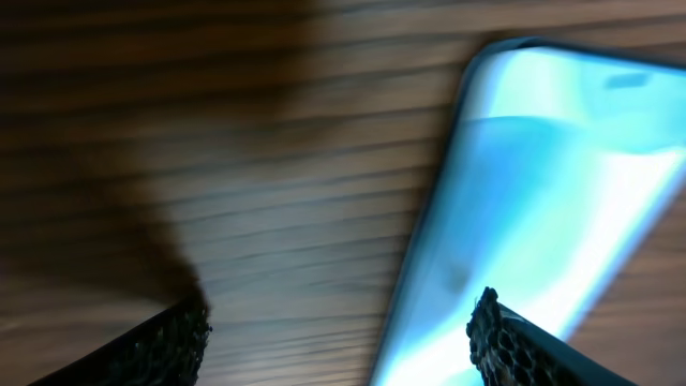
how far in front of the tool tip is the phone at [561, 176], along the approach 0.6 in
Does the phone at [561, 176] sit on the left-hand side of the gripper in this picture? no
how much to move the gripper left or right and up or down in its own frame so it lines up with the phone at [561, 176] 2.3 in right, 1.4 in up
